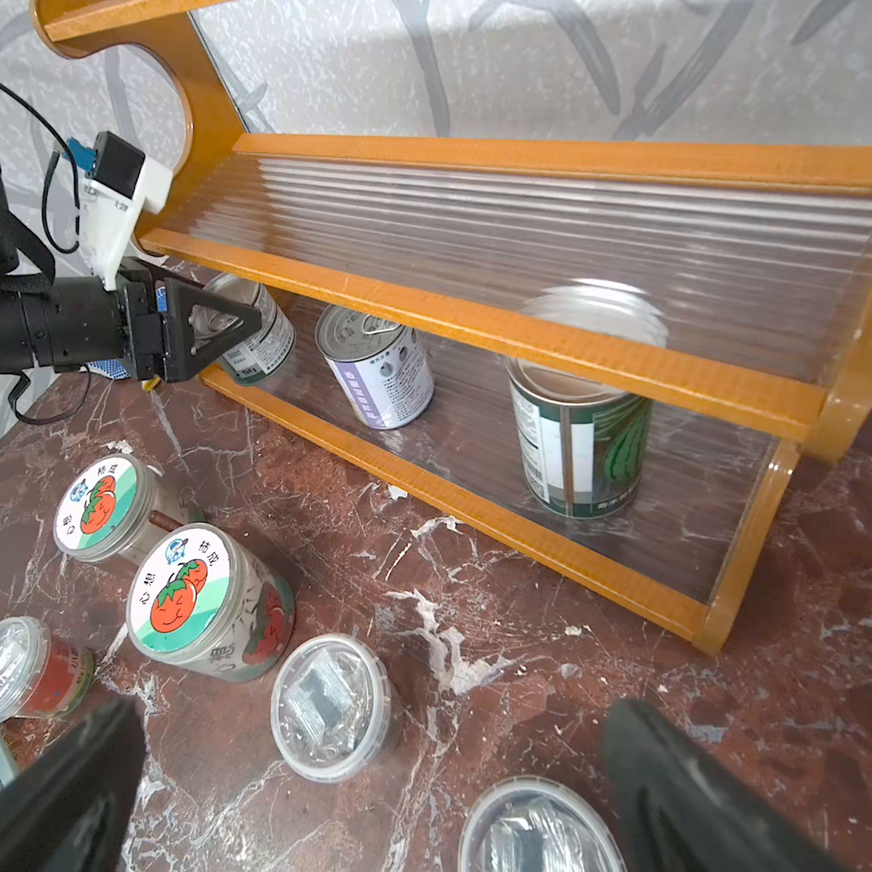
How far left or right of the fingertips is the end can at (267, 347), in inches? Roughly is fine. 4 to the left
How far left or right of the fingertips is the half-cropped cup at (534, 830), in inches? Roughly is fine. 3 to the right
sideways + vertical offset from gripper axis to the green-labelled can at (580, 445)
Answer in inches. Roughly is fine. 4 to the right, 1 down
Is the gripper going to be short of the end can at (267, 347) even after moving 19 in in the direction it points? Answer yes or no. No.
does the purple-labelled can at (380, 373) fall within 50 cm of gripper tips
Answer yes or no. Yes.
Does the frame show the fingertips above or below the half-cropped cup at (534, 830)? Above.
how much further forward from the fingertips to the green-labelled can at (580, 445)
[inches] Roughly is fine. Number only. 6
